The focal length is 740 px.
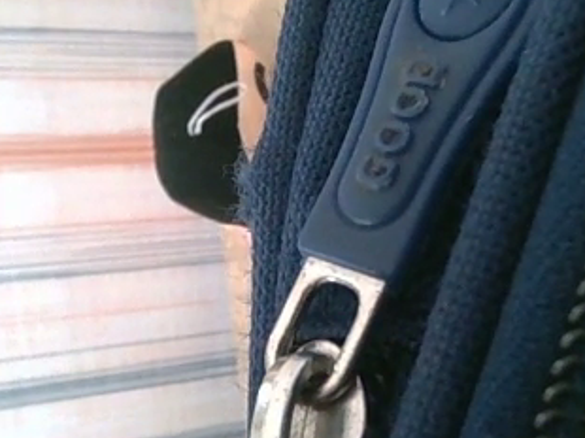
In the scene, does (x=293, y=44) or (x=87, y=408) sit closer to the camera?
(x=293, y=44)

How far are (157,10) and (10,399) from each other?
1.286ft

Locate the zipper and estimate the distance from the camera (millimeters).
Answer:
(308, 427), 62 millimeters

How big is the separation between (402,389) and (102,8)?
2.401 feet

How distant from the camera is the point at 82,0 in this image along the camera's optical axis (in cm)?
73.1

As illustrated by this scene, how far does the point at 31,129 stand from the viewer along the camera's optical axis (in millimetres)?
709

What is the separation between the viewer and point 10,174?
0.701 m

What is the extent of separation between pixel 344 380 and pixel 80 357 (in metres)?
0.672

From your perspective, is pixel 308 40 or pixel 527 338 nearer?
pixel 527 338

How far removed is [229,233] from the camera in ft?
2.205

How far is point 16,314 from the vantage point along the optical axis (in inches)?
26.87

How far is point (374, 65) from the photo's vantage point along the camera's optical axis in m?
0.069

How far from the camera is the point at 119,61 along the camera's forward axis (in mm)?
738

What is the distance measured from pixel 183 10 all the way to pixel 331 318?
2.409 ft

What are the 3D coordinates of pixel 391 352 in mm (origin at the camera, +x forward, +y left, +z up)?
(62, -9, -11)

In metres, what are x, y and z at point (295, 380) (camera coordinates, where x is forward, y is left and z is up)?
(0.063, 0.000, -0.014)

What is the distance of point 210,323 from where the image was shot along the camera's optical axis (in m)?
0.737

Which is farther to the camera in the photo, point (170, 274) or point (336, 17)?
point (170, 274)
